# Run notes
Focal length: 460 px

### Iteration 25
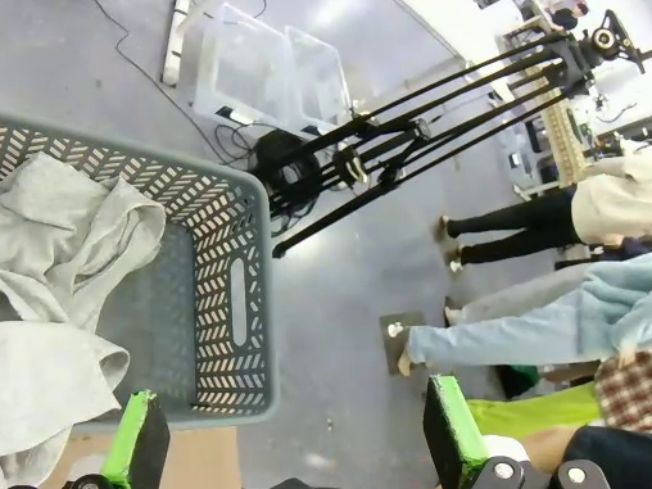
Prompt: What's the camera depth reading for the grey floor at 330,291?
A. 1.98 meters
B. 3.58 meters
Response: A.

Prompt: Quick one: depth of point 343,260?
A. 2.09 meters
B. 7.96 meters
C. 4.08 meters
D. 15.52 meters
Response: A.

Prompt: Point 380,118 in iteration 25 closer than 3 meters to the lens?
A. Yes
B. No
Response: A.


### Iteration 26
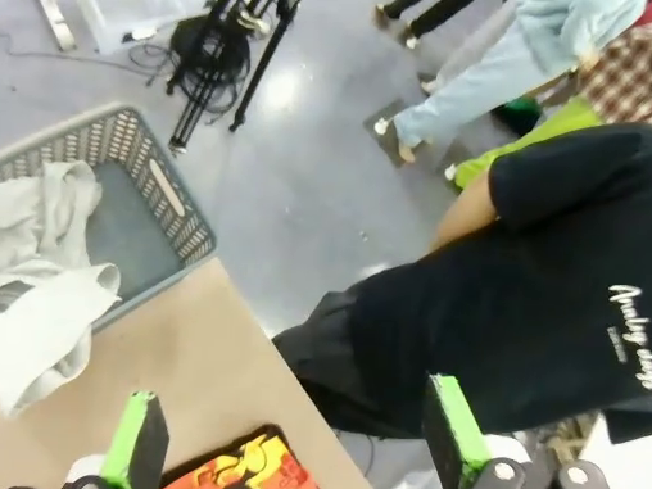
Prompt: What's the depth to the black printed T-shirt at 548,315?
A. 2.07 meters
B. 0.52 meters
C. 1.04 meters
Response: B.

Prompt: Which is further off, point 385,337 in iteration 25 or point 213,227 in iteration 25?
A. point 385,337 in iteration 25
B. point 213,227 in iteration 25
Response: A.

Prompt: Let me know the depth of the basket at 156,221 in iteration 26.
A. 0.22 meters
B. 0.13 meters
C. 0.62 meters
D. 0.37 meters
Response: C.


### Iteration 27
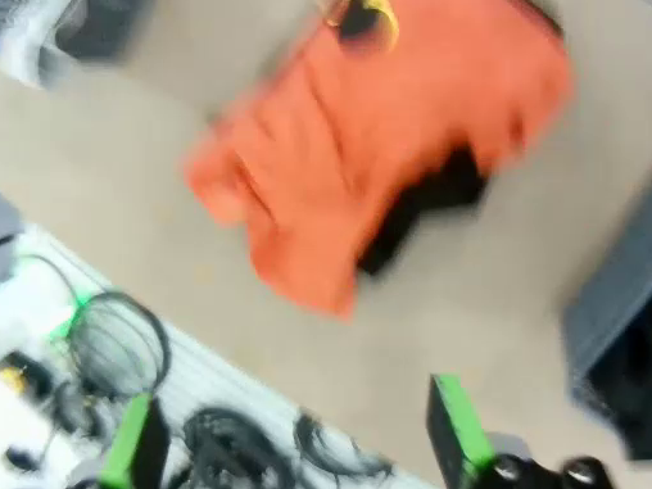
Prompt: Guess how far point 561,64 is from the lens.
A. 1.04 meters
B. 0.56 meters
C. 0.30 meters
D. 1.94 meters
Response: C.

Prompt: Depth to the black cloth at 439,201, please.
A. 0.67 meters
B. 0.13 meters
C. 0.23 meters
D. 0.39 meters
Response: D.

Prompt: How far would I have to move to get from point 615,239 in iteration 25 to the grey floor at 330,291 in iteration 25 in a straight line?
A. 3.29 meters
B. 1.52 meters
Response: B.

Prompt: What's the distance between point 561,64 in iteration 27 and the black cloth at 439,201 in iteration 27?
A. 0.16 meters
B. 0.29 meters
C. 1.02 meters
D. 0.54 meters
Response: A.

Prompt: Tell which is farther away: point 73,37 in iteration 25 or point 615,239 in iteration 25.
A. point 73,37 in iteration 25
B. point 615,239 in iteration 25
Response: B.

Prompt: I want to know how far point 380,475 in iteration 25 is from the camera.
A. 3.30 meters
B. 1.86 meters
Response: B.

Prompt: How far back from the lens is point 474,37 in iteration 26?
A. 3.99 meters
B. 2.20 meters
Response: B.

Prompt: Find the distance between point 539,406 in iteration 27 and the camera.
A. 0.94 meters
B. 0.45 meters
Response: B.

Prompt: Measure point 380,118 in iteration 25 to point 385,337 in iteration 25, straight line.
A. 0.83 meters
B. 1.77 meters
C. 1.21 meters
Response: C.

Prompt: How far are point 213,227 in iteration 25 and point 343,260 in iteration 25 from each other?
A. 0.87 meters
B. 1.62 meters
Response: B.

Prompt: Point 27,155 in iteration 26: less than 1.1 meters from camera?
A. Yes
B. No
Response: A.

